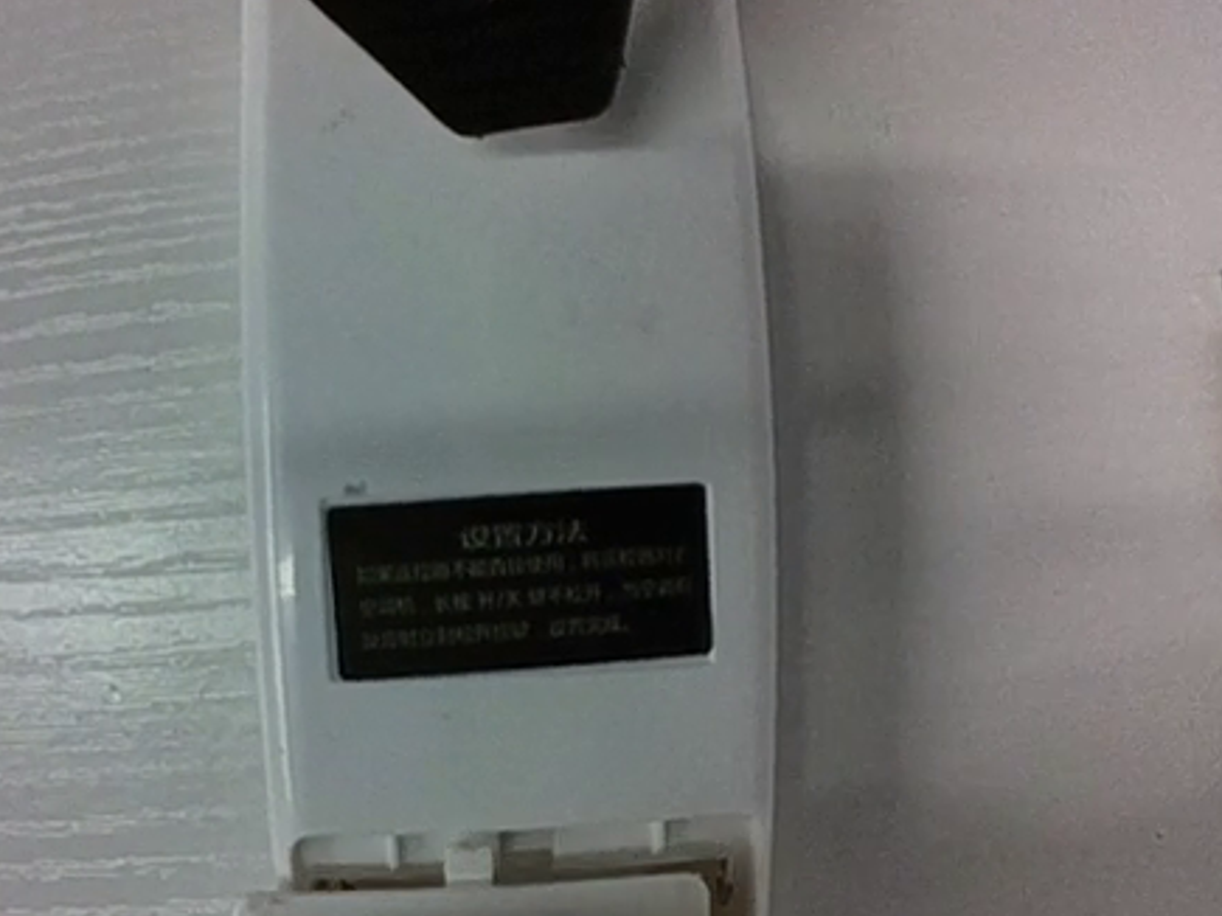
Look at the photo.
Prompt: the black label located at (x=532, y=580) how wide
Response: Somewhere near 0.017m.

